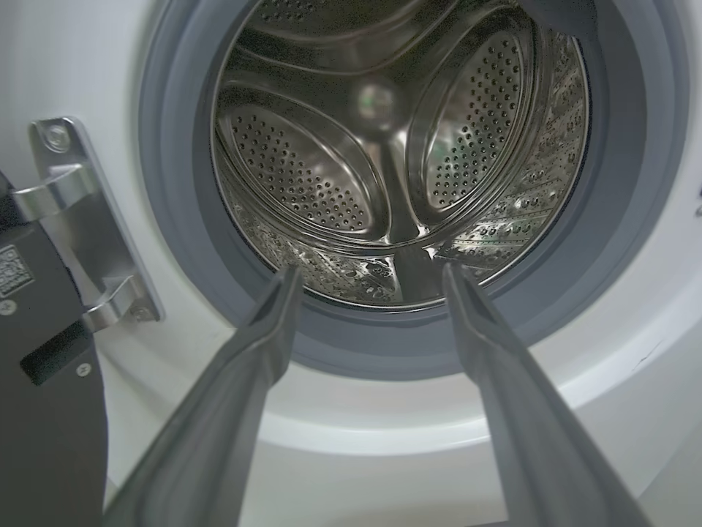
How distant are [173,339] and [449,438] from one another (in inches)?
10.48

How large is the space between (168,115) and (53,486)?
216mm

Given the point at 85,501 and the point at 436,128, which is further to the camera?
the point at 436,128

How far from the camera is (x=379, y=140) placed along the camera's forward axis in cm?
59.1

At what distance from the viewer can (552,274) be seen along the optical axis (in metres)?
0.300

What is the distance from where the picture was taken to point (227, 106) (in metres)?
0.565

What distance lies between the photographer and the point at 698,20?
173 mm

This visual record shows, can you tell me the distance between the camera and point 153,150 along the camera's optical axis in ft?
0.700

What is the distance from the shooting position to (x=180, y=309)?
0.278 metres

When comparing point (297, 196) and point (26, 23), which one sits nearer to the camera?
point (26, 23)

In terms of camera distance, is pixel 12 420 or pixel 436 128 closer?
pixel 12 420

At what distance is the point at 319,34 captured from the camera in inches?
19.65

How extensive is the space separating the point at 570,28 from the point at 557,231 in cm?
16.4

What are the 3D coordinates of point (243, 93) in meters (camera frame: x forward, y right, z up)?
(0.562, -0.166, 0.262)

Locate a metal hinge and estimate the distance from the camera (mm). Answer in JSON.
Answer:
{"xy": [83, 219], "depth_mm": 228}

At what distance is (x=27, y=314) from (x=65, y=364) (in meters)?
0.038

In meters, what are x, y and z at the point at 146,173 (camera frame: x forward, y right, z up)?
(0.221, -0.121, 0.054)

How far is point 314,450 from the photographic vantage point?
1.135ft
